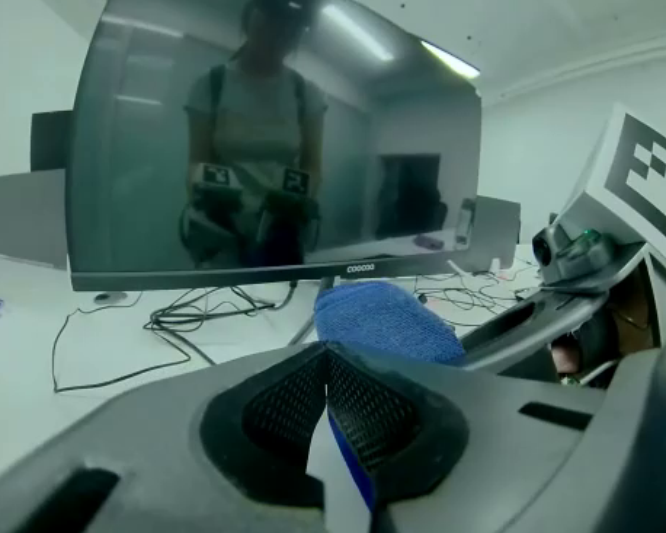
Prompt: Which one's further back, the monitor near [284, 137] or pixel [287, 305]?
Response: pixel [287, 305]

Prompt: How far from pixel [233, 165] is the monitor near [284, 137], in cm? Digits only.
Response: 5.9

Prompt: Quick sanity check: pixel [233, 165] more than 10 cm out from the camera? Return a boolean.
Response: true

Prompt: What is the distance between the camera and pixel [316, 185], in cm? Digits only.
Response: 22.5

